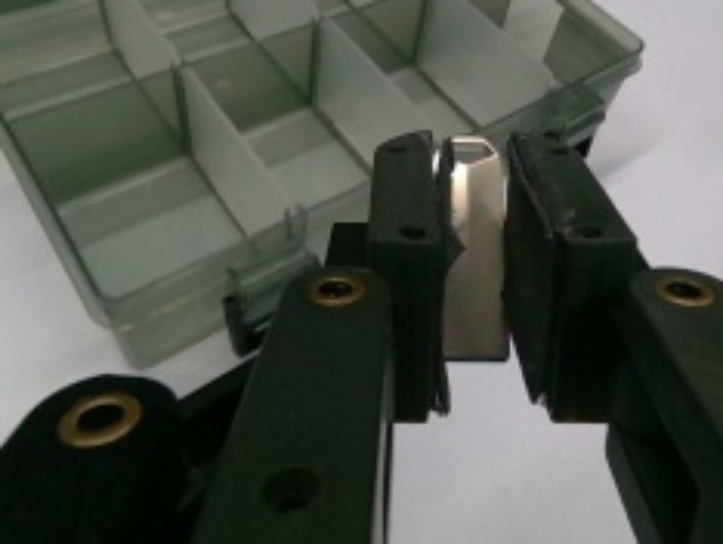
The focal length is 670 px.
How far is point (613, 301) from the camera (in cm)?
7.9
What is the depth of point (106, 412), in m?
0.06
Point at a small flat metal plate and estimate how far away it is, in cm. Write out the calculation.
Pixel: (474, 242)
Edge pixels: (472, 137), (476, 359)
Span in pixels = √((476 − 472)² + (359 − 137)²) = 222 px
Physical span ≈ 3.2 cm
Distance from the camera = focal length × physical span ÷ span in pixels = 670 × 3.2 ÷ 222 = 9.7 cm
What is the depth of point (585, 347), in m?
0.08
